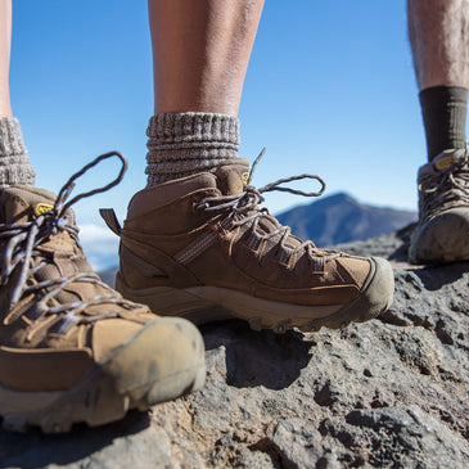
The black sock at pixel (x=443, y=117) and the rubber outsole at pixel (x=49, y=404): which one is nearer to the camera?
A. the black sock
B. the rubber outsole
B

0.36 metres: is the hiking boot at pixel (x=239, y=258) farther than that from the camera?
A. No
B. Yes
B

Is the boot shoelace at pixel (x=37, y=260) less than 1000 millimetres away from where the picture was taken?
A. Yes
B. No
A

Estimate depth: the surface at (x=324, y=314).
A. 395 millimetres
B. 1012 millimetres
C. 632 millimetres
C

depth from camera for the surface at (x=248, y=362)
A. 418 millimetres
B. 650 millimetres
B

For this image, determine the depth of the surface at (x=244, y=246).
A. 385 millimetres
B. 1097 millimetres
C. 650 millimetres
C

